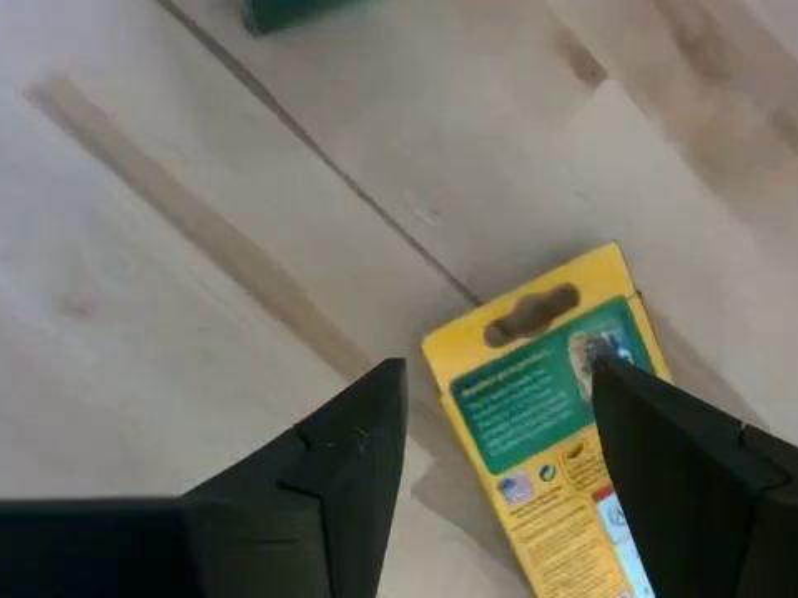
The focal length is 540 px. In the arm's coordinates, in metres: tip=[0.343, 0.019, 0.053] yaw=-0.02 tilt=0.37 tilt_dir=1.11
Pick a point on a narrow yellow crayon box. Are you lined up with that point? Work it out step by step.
Narrow yellow crayon box: pixel (514, 376)
Spot straight below the gripper: (463, 348)
Offset right in the image ≈ 0.017 m
Offset up in the image ≈ -0.010 m
Image right, in the arm's axes = (cos(yaw), sin(yaw)) = (cos(-0.02), sin(-0.02)) = (1.000, -0.020)
Image up, in the arm's axes = (-sin(yaw), cos(yaw)) = (0.020, 1.000)
Move = offset right × image right + offset up × image up = 0.017 × (1.000, -0.020) + (-0.010) × (0.020, 1.000) = (0.017, -0.010) m
New position = tip + move = (0.343, 0.019) + (0.017, -0.010) = (0.360, 0.009) m
Length of the move = √(0.017² + (-0.010)²) = 0.01972 m
Lined up (within 0.02 m)? 0.01972 < 0.02, so yes
